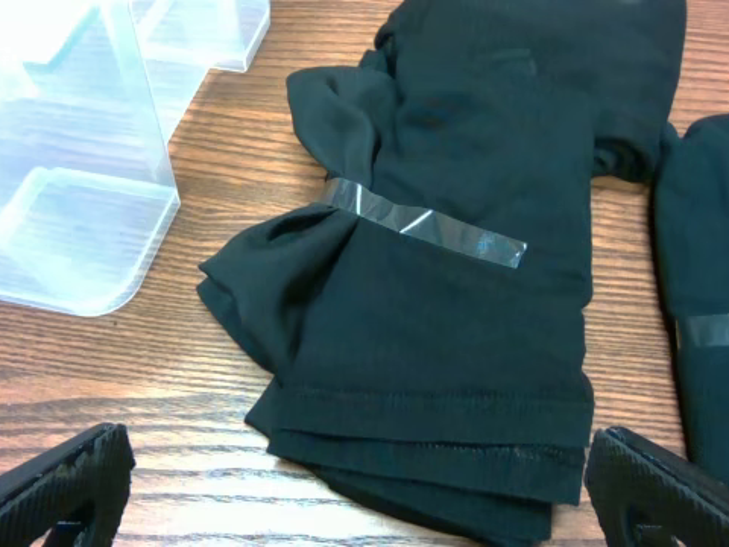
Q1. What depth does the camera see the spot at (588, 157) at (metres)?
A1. 0.241 m or so.

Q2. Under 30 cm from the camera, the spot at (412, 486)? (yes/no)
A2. yes

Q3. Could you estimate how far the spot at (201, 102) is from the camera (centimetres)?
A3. Maybe 27.9 cm.

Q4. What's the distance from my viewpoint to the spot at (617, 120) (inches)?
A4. I'd estimate 9.9 in.

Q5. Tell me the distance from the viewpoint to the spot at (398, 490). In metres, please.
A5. Maybe 0.172 m.

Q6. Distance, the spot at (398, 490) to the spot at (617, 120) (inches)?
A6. The distance is about 8.2 in.

